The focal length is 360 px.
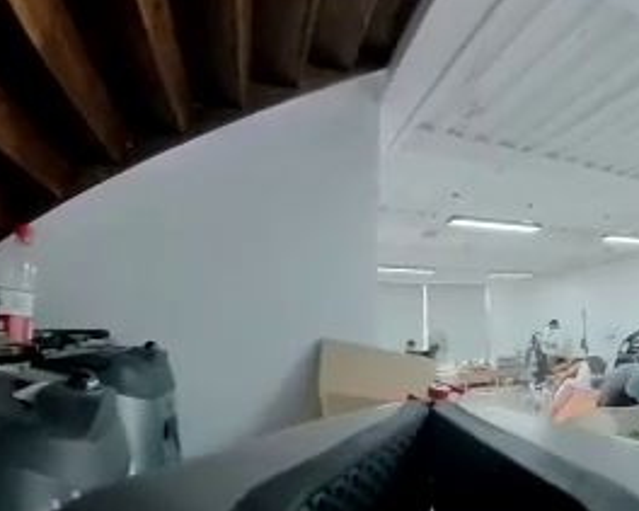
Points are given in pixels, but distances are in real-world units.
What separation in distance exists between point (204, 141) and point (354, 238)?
78.4 cm

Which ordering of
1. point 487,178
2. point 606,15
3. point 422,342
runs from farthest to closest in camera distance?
1. point 422,342
2. point 487,178
3. point 606,15

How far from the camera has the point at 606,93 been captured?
5.551 ft

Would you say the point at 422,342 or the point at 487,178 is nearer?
the point at 487,178

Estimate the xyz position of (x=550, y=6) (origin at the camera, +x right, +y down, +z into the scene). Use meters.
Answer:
(1.011, -1.181, 1.233)

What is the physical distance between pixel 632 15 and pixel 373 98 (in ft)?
4.658

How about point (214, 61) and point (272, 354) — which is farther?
point (272, 354)

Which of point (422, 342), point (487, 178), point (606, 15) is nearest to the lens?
point (606, 15)

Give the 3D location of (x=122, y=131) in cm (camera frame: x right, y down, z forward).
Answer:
(-80.0, -46.5, 140.3)

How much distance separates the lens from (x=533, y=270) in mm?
5040

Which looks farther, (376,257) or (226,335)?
(376,257)

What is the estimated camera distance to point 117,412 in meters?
0.558

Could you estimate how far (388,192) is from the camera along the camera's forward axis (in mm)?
3685

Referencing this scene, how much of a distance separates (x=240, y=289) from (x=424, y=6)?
1.382 meters

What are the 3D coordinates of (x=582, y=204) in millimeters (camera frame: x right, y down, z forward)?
(2924, -549, 3368)

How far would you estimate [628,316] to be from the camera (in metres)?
4.022

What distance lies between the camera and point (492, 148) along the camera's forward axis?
8.523ft

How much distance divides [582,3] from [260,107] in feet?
5.223

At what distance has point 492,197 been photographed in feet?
11.476

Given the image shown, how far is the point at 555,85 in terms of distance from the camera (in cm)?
177.2

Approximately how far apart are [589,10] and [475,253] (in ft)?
12.673

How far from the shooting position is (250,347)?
1.513 m

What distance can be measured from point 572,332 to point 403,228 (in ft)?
10.262
